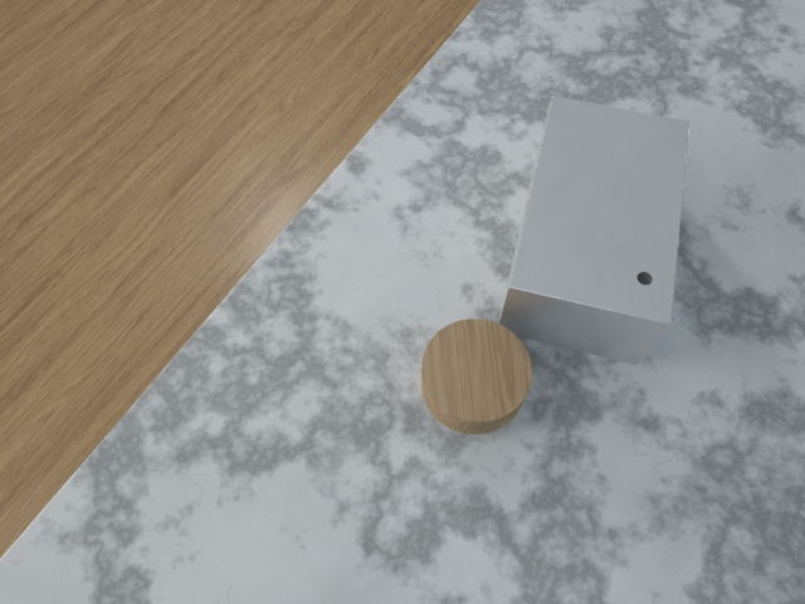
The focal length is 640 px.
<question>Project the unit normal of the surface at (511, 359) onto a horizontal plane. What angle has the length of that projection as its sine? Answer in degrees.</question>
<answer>0°.</answer>
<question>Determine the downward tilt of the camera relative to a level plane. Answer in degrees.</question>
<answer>62°.</answer>
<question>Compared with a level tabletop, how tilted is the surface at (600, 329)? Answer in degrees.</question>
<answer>90°.</answer>
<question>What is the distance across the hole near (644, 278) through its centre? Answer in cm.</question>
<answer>0.7 centimetres.</answer>
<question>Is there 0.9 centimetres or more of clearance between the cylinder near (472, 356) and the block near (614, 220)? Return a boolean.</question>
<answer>False</answer>
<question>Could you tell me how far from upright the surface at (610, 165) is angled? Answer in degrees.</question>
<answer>90°.</answer>
